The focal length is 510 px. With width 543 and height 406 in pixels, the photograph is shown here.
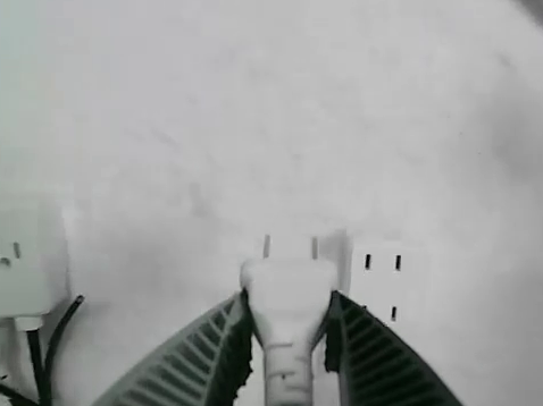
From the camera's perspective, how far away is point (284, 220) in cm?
22.7

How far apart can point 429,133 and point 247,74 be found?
0.081m

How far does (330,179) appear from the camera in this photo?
0.222m

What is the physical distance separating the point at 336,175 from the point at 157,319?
107 mm

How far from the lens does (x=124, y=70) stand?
226 mm

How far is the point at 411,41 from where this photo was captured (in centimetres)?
21.1

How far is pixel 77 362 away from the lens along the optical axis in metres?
0.248

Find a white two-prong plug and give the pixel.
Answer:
[283,292]

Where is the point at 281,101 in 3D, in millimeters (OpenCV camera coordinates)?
(4, -43, 219)

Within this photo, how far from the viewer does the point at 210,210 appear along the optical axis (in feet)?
0.752

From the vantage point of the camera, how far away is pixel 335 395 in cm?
23.8

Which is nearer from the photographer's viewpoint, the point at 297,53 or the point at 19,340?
the point at 297,53

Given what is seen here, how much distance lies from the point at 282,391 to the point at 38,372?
17.8 centimetres

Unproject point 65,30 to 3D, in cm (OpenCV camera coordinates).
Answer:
(-8.8, -7.4, 22.8)

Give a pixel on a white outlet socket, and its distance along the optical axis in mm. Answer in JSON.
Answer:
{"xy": [383, 275], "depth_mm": 227}

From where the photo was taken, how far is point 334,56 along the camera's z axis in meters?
0.215

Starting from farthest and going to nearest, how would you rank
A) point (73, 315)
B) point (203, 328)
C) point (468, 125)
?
1. point (73, 315)
2. point (468, 125)
3. point (203, 328)

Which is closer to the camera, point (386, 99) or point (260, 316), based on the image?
point (260, 316)
